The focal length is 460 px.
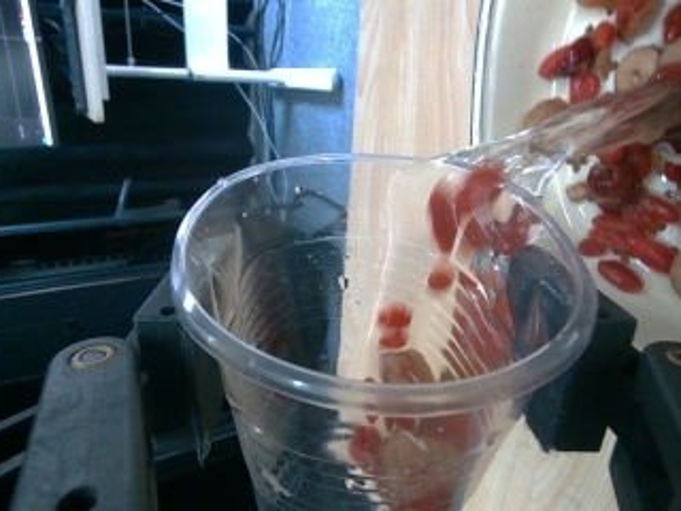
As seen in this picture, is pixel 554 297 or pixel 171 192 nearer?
pixel 554 297

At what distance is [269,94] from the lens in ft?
6.351

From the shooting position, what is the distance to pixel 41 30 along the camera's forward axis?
1.347 m

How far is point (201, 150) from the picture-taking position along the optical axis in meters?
1.968

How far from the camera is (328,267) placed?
0.457 feet

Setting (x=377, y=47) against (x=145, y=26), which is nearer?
(x=377, y=47)

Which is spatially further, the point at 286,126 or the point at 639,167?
the point at 286,126

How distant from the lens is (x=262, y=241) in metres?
0.119

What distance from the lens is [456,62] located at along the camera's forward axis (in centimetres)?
32.3

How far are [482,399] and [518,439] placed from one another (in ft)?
1.003

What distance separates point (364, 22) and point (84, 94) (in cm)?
116.8

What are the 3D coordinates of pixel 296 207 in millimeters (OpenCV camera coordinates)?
(-12, -13, 123)

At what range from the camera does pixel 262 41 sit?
1.935 m

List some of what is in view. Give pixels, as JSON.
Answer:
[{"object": "plastic cup", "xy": [379, 352]}]

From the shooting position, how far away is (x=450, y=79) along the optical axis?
0.331 m

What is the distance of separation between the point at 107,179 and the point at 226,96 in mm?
603

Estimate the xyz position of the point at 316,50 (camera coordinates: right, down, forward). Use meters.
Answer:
(-0.086, -0.714, 1.601)
